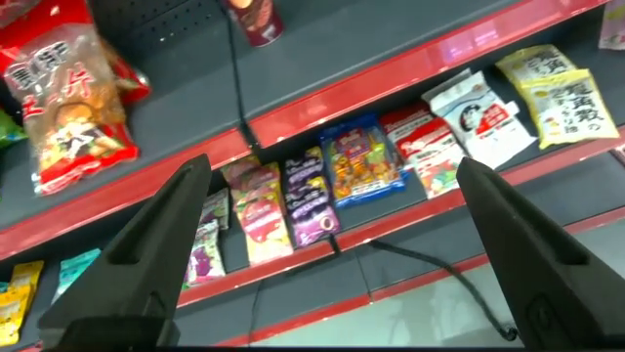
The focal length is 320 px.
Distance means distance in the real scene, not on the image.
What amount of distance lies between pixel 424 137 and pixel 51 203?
0.714m

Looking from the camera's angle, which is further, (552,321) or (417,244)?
(417,244)

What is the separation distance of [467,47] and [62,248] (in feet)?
3.982

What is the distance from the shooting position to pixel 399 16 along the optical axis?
0.417 m

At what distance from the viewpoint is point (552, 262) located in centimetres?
7.8

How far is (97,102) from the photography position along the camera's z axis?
1.526ft

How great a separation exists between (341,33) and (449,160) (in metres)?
0.415

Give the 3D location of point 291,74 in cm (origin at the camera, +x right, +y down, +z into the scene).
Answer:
(-2.7, -14.5, 43.1)

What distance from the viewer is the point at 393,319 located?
3.533ft

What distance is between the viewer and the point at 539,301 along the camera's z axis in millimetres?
82

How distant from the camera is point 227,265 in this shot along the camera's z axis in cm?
80.9

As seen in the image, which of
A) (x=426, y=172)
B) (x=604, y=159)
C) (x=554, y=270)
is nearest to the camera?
(x=554, y=270)

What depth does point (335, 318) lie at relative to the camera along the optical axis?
1118mm

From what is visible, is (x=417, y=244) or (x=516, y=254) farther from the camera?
(x=417, y=244)

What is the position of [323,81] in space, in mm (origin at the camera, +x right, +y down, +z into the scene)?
(15, -126, 400)

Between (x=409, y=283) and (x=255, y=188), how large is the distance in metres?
0.578

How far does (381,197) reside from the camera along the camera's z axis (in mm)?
746

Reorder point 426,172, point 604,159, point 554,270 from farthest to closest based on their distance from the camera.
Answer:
point 604,159, point 426,172, point 554,270

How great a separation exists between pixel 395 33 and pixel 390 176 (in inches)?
15.37

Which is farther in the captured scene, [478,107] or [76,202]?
[478,107]

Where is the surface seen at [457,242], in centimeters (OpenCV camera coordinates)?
(46.6, 18.6, 103.1)

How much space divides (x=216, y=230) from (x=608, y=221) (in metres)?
1.149

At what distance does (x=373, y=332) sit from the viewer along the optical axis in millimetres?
1075
